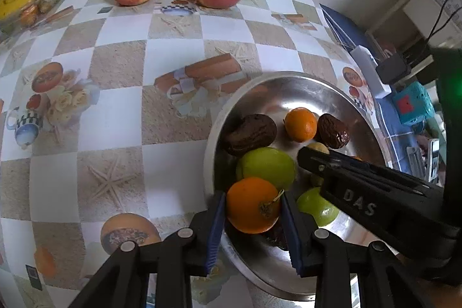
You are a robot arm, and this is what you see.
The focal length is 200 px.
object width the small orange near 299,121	1.3 in
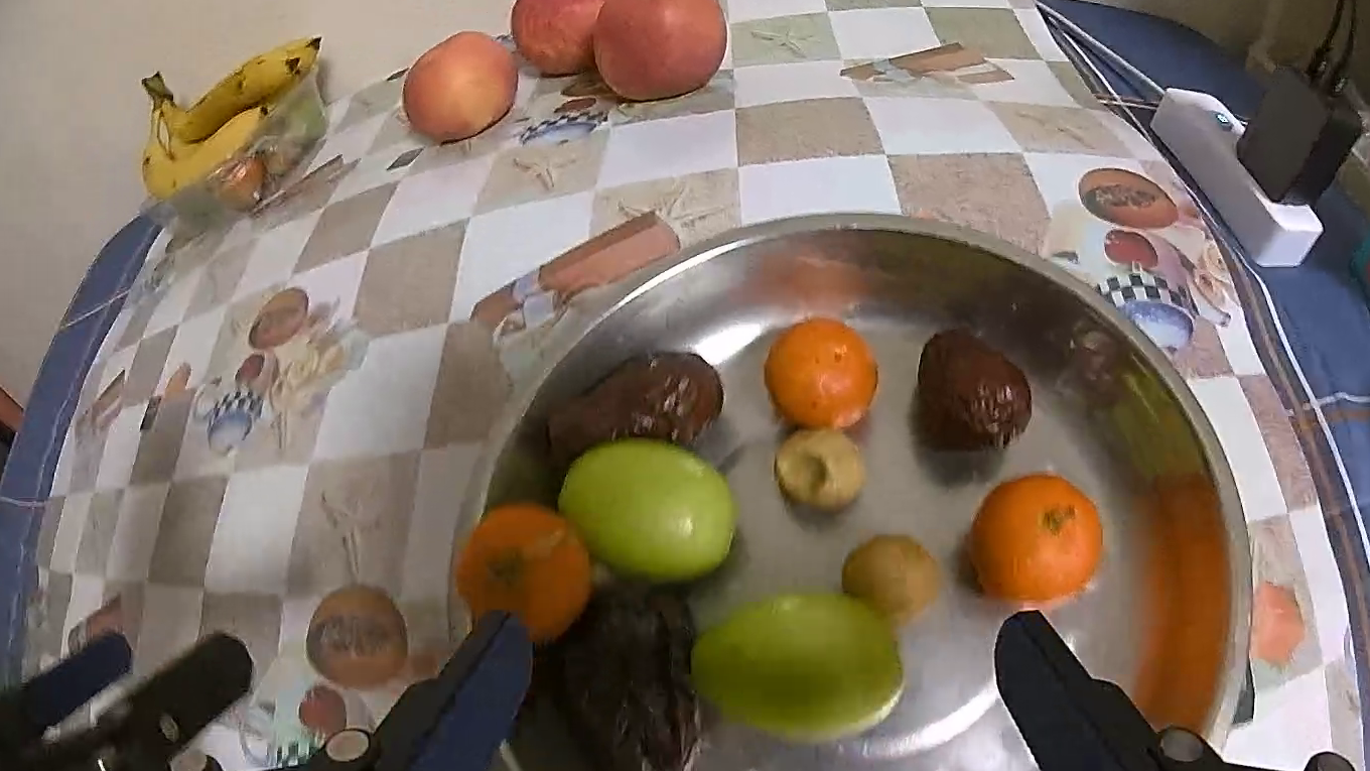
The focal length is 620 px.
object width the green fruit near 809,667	2.1 in
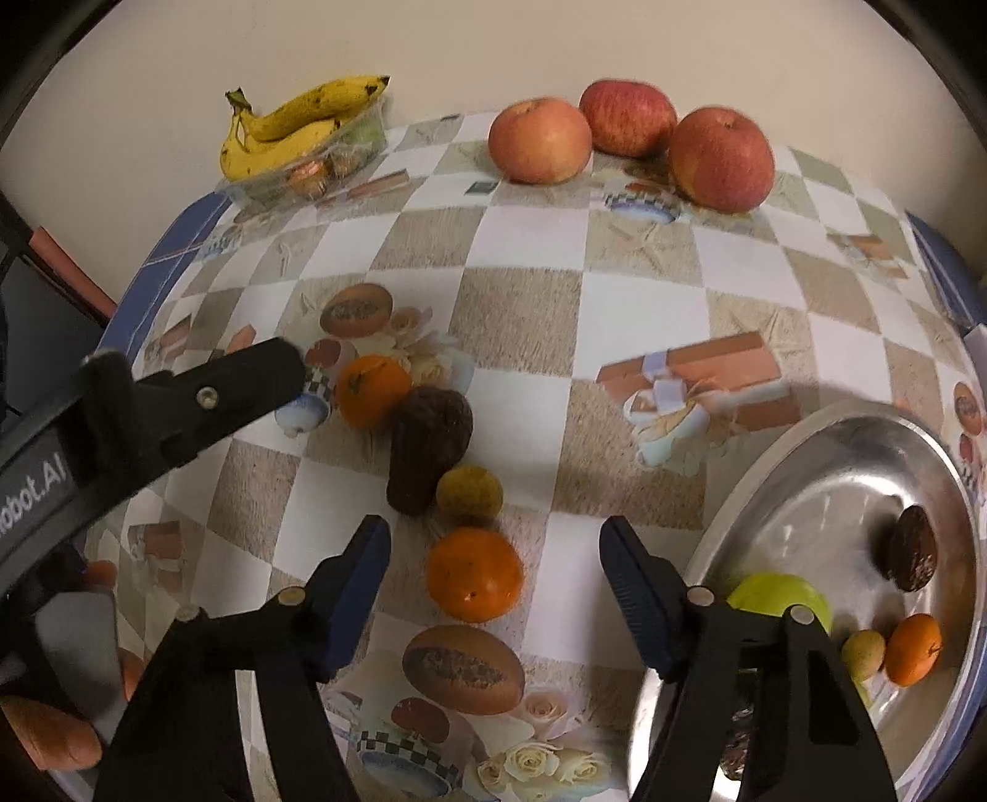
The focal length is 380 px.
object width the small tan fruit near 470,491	1.0 in
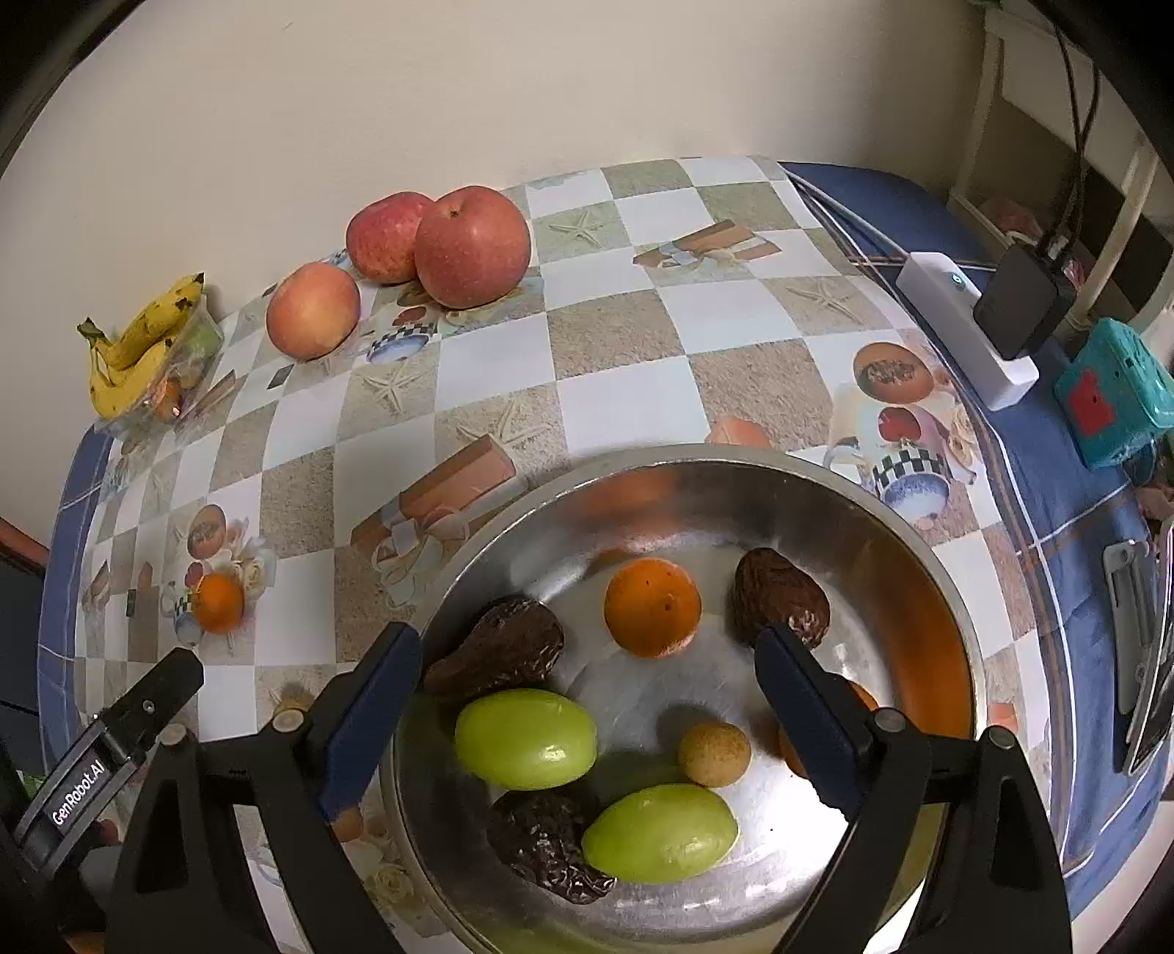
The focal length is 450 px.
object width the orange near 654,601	1.4 in
